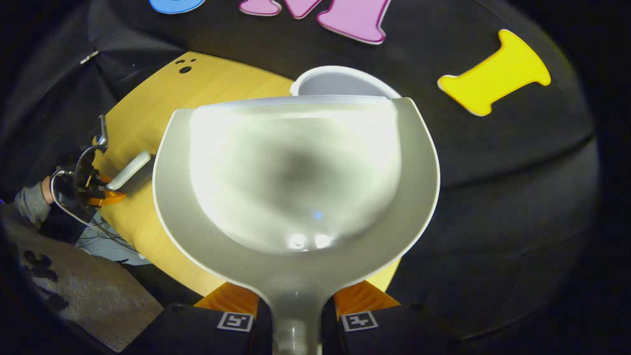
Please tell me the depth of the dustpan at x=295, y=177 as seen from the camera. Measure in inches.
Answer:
Somewhere near 6 inches.
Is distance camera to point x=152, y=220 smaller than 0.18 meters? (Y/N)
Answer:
N
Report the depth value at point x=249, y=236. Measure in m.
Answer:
About 0.14 meters.
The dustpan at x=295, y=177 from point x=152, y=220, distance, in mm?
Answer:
Around 439 millimeters.
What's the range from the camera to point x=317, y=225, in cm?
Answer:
Around 15 centimeters.
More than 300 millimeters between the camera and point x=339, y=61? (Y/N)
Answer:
Y
